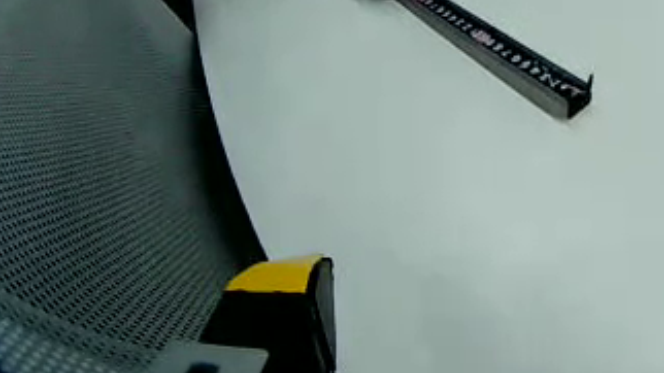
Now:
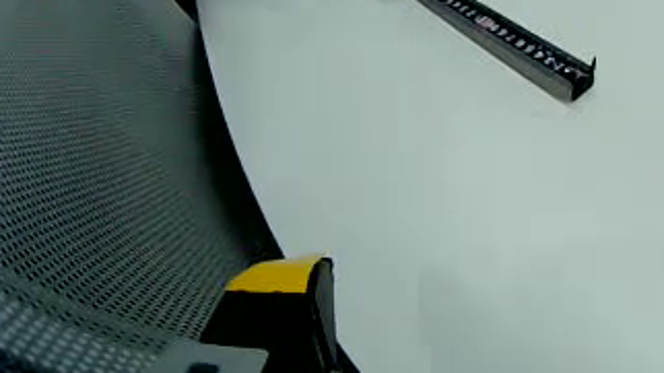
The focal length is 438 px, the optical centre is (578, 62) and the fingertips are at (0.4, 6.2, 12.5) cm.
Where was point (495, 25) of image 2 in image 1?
[491, 40]
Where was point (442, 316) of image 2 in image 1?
[441, 326]
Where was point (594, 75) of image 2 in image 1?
[591, 92]
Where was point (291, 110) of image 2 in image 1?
[286, 125]
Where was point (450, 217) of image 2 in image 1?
[444, 235]
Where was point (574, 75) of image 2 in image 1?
[570, 92]
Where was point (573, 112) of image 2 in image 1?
[569, 130]
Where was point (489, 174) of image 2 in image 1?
[483, 192]
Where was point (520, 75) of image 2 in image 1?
[516, 91]
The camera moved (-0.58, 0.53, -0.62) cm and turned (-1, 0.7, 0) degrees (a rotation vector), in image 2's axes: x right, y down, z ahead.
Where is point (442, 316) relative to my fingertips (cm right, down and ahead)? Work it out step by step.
Match in image 1: (441, 326)
Lens distortion: too large to triangulate
Estimated depth: about 18.2 cm
Right of the camera: about -6.7 cm
Down from the camera: about 12.5 cm
From the fingertips = (right, down, depth) - fingertips = (-6.7, 12.5, 18.2) - (0.4, 6.2, 12.5) = (-7.1, 6.3, 5.7) cm
Between the fingers? no
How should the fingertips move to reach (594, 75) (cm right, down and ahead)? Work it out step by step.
Match in image 1: (591, 92)
Lens distortion: small
Without the rotation = (591, 92) rotated by (1, -0.7, 0) degrees = (586, 84)
Parallax in y = 84 - 75 = 9 px, too small to triangulate
Estimated depth: about 31.4 cm
Right of the camera = (x - centre x) * depth / focal length = (594 - 578) * 31.4 / 438 = 1.1 cm
Down from the camera = (y - centre y) * depth / focal length = (75 - 62) * 31.4 / 438 = 0.9 cm
From the fingertips = (right, down, depth) - fingertips = (1.1, 0.9, 31.4) - (0.4, 6.2, 12.5) = (0.7, -5.3, 18.9) cm
Between the fingers? no
